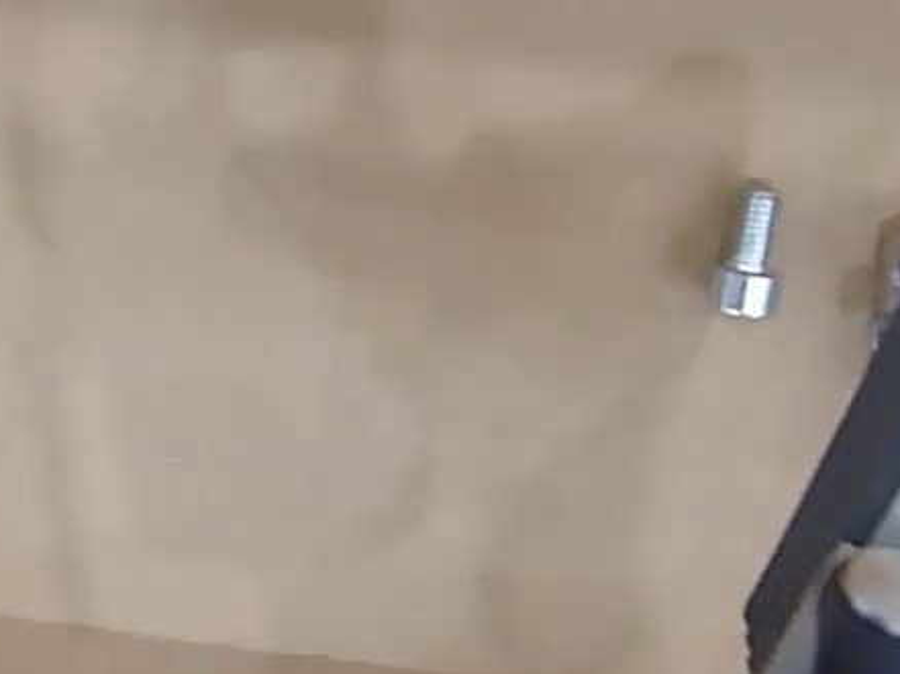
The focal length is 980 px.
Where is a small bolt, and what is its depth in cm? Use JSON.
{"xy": [750, 256], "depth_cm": 16.8}
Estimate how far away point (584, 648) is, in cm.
21.1
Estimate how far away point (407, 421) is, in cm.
19.2
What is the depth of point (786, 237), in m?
0.171
